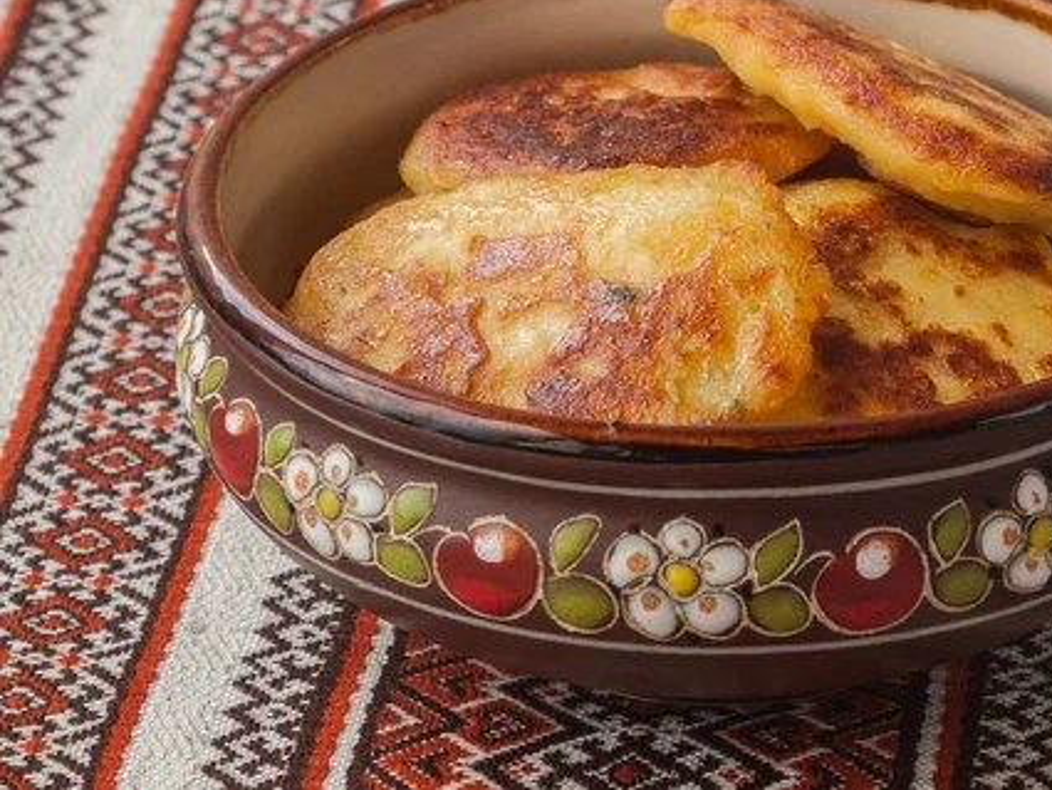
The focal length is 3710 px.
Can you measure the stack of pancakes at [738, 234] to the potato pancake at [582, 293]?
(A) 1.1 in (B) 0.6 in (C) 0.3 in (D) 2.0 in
(A)
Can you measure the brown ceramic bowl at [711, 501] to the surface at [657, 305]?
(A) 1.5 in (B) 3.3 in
(A)
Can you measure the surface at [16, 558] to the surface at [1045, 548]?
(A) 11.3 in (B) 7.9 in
(B)
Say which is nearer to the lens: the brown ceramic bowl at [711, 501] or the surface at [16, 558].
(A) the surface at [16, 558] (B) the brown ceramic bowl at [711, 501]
(B)
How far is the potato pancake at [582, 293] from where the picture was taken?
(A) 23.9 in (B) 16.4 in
(A)
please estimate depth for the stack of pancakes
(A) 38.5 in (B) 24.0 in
(B)
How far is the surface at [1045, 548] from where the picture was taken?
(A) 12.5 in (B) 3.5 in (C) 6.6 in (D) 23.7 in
(D)
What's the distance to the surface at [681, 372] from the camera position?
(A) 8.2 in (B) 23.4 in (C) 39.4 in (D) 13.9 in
(B)
